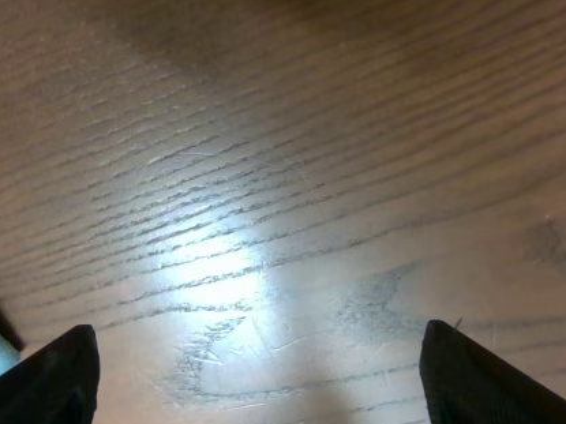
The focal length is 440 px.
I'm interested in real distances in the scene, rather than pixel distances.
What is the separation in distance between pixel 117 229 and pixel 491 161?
0.148 meters

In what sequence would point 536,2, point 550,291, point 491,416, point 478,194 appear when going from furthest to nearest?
point 550,291
point 478,194
point 536,2
point 491,416

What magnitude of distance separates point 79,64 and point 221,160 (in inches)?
2.36

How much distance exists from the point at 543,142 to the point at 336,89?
0.269 feet

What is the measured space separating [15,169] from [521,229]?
0.202 metres

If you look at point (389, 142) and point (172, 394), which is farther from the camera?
point (172, 394)

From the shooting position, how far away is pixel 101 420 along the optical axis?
0.215m

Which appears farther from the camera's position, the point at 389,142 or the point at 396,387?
the point at 396,387

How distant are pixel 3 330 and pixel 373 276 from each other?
165mm

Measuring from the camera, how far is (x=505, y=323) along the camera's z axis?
204 mm

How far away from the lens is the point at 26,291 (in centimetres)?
18.4

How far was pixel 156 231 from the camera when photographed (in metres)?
0.176

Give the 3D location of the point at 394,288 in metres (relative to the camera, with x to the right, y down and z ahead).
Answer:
(0.047, 0.032, 0.193)

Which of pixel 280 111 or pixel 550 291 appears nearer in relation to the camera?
pixel 280 111

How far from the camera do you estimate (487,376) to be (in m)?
0.072

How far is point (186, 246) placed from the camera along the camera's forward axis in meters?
0.180

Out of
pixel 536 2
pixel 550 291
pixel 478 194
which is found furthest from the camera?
pixel 550 291

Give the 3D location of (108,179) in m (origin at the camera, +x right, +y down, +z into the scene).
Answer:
(-0.067, -0.013, 0.166)

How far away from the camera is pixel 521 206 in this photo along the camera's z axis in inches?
7.12

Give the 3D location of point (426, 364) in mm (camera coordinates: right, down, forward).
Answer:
(30, 32, 97)

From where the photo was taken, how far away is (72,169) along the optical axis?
0.164 metres

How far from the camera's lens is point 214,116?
159 millimetres

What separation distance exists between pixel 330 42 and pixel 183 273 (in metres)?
0.107
